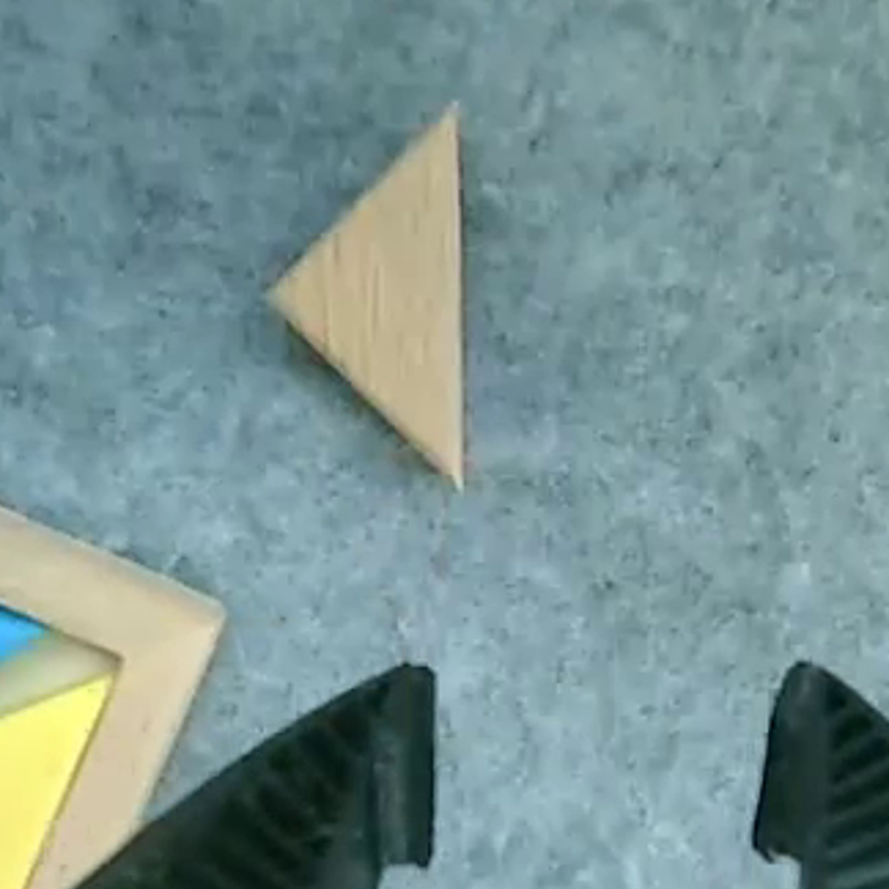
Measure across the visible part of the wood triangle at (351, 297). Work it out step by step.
Real span: about 2.4 cm
Opposite edges: (270, 299), (462, 296)
Apparent span = sqrt((462 - 270)^2 + (299 - 296)^2) = 192 px
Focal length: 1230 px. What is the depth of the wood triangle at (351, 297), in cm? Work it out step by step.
Distance from the camera = focal length * real span / apparent span = 1230 * 2.4 / 192 = 15.4 cm
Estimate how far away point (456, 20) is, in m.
0.163
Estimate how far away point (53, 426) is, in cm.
16.5
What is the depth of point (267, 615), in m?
0.168
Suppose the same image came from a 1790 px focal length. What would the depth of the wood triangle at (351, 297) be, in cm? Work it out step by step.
Distance from the camera = focal length * real span / apparent span = 1790 * 2.4 / 192 = 22.4 cm
